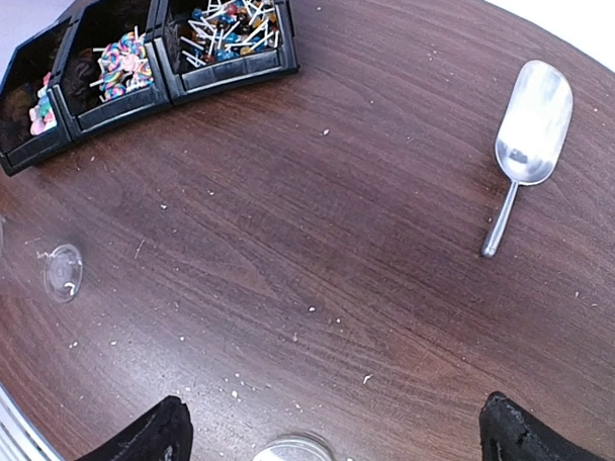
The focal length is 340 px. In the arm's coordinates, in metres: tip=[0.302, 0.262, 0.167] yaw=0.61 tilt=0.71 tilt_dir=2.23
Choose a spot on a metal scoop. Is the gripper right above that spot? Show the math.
Metal scoop: pixel (528, 137)
Where the gripper would land: (343, 372)
Error right in the image ≈ 0.155 m
Error up in the image ≈ 0.166 m
Image right, in the arm's axes = (cos(yaw), sin(yaw)) = (cos(0.61), sin(0.61)) = (0.820, 0.573)
Image up, in the arm's axes = (-sin(yaw), cos(yaw)) = (-0.573, 0.820)
Move = error right × image right + error up × image up = 0.155 × (0.820, 0.573) + 0.166 × (-0.573, 0.820) = (0.032, 0.225) m
Goal = tip + move = (0.302, 0.262) + (0.032, 0.225) = (0.334, 0.487) m
Length of the move = √(0.032² + 0.225²) = 0.227 m
Lined up (within 0.02 m)? 0.227 ≥ 0.02, so no
